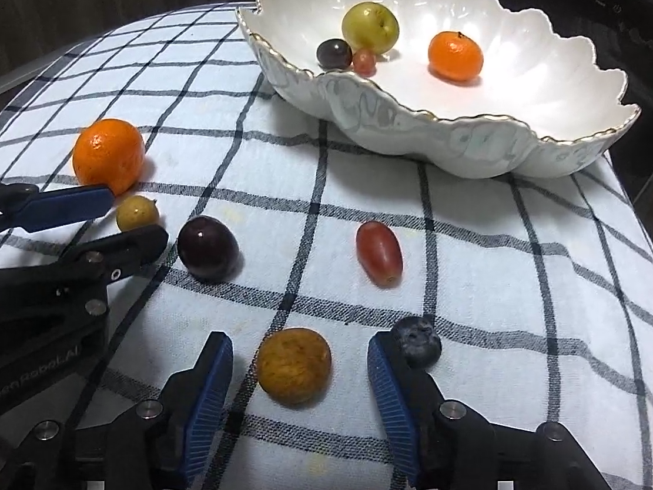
With y measured upward from the image's bottom edge, is the y of the green apple greater than the y of the oval red grape located at [378, 252]?
=> Yes
First claim: the oval red grape located at [378, 252] is not nearer the camera than the small mandarin located at [456, 57]. Second claim: the small mandarin located at [456, 57] is not nearer the camera than the oval red grape located at [378, 252]. Which is accurate, the first claim or the second claim?
=> The second claim
